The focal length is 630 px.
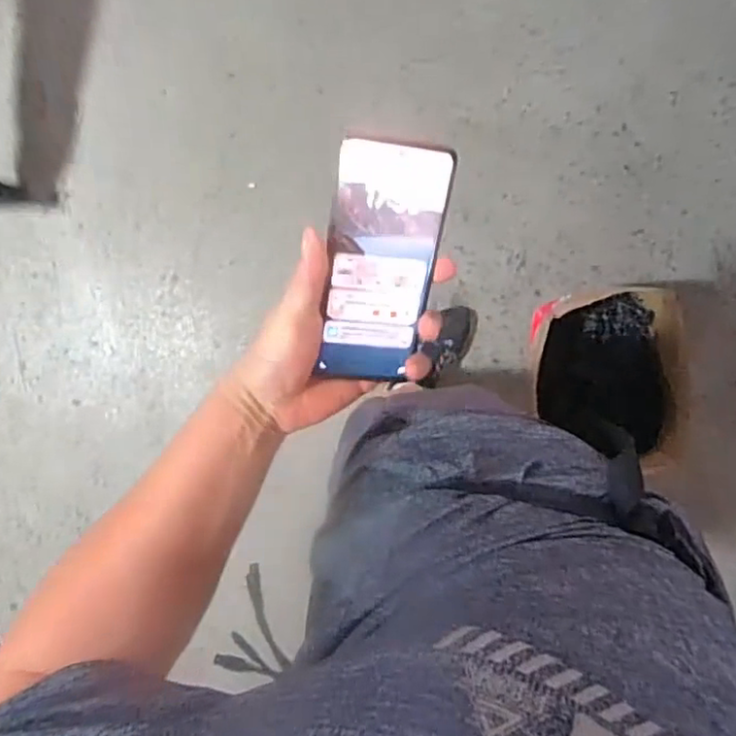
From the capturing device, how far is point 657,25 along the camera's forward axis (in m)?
1.34

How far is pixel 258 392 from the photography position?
435mm

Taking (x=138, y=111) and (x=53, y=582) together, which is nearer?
(x=53, y=582)

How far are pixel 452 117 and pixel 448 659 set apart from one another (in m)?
1.32

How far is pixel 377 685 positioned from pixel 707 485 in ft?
4.89

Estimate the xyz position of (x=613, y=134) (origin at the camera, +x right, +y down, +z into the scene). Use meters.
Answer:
(0.527, -0.502, 1.362)

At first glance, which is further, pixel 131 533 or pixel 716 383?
pixel 716 383

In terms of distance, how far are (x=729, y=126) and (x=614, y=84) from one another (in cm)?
26.7

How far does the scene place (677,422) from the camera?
4.425 feet

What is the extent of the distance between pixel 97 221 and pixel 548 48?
1055 mm

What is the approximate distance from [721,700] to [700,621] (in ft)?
0.19

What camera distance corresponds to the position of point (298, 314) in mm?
412

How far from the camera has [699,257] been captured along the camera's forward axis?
139.2cm

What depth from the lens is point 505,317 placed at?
141.6cm

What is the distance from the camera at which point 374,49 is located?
4.454 feet

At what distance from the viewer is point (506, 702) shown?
0.718 ft

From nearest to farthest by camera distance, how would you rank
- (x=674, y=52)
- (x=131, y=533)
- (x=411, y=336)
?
(x=131, y=533) < (x=411, y=336) < (x=674, y=52)

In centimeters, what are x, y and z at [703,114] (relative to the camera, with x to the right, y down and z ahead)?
(72.4, -54.8, 136.8)

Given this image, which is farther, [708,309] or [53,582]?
[708,309]

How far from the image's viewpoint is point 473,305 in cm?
142.1

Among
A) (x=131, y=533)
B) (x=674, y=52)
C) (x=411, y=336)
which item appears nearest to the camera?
(x=131, y=533)

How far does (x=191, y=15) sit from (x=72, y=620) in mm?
1366

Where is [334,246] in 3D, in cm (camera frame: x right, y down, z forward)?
(-2.2, -7.9, 41.1)
